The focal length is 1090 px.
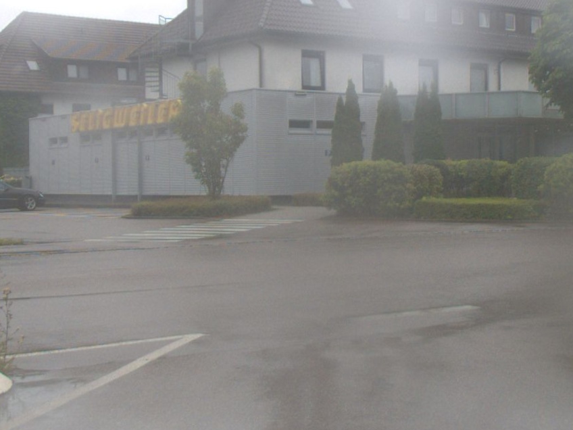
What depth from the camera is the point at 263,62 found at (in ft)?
144

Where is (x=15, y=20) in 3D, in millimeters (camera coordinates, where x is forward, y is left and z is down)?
(76458, 18836, -12909)

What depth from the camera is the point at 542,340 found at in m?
9.19

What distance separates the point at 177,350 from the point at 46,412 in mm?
2254

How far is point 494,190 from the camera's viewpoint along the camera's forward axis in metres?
31.0

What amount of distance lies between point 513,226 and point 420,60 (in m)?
24.4

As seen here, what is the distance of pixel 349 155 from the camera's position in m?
36.2

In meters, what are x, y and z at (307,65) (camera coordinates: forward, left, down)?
(47.32, -0.92, -6.21)

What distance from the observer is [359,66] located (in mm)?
46492

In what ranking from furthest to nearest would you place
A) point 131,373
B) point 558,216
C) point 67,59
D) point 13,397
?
point 67,59
point 558,216
point 131,373
point 13,397

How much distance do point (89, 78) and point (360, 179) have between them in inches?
1879

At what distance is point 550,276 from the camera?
1380cm

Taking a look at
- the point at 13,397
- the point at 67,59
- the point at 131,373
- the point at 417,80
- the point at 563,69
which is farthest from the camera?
the point at 67,59

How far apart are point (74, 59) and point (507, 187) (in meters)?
44.9

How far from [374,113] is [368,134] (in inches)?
33.5

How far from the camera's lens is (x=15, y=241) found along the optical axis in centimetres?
2464

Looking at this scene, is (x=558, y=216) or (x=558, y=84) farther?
(x=558, y=84)

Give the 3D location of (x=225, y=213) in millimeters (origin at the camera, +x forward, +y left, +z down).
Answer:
(31435, 1740, -53)

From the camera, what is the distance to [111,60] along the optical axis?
7479 cm

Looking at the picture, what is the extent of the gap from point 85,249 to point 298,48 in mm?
24582

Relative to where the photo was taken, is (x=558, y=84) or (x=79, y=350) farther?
(x=558, y=84)

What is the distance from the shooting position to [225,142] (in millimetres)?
32660
